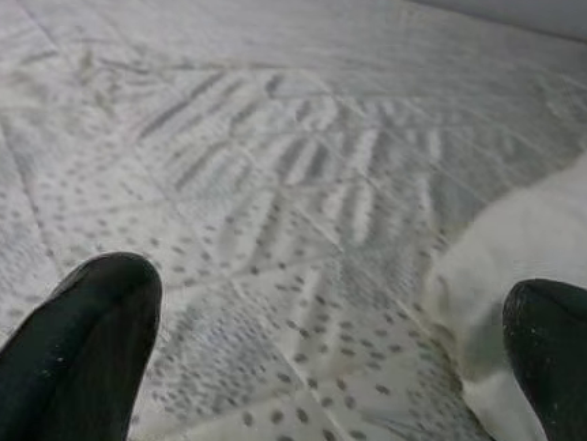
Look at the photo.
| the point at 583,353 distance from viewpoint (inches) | 3.0 |
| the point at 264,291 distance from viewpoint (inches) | 14.5 |
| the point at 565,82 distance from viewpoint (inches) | 39.6 |
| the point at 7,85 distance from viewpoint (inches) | 22.7 |
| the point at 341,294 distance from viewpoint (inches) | 15.0 |
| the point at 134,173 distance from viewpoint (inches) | 18.5 |
